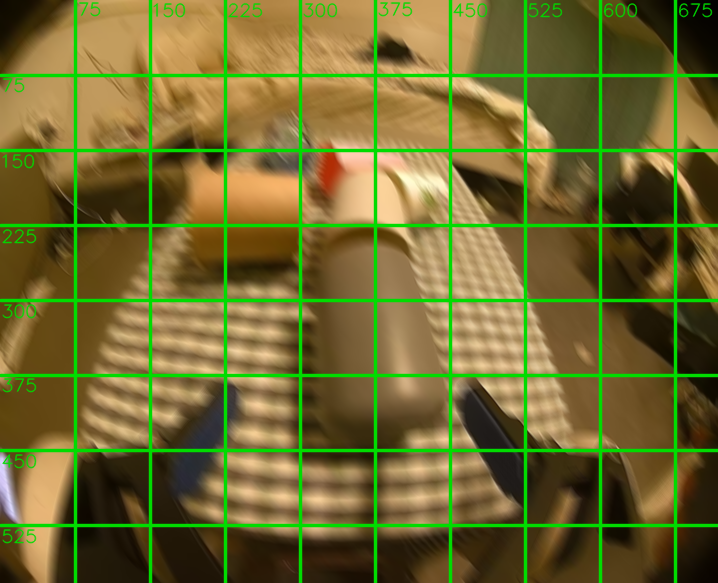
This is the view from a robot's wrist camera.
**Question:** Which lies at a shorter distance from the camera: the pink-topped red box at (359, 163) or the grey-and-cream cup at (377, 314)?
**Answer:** the grey-and-cream cup

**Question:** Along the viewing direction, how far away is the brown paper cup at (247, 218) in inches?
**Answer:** around 7in

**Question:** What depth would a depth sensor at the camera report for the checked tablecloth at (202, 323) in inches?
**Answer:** around 7in

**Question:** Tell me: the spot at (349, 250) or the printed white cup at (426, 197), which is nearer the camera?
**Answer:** the spot at (349, 250)

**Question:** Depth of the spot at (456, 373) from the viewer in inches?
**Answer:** around 7in

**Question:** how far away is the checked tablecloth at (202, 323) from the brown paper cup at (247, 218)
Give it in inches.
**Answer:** around 3in

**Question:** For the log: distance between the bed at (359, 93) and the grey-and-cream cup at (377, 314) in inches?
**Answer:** around 48in

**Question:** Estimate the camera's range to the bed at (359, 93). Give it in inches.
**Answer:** around 37in

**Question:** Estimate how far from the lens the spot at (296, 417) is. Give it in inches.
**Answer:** around 6in

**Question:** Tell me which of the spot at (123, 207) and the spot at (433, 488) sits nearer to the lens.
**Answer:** the spot at (433, 488)

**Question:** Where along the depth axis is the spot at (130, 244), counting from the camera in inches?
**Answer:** around 20in

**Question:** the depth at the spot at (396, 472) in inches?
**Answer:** around 6in

